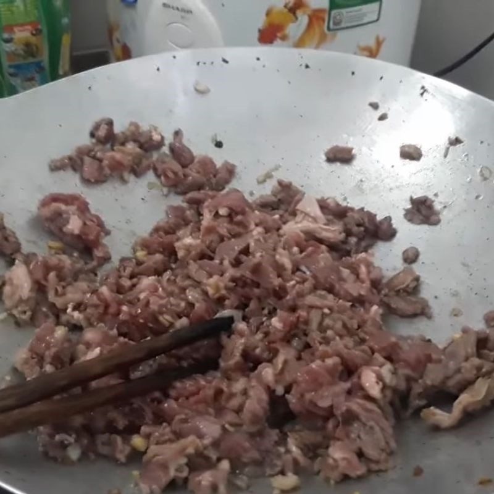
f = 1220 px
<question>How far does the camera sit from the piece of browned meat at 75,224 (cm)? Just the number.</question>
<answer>68</answer>
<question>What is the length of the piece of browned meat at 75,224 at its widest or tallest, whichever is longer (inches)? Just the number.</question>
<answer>2</answer>
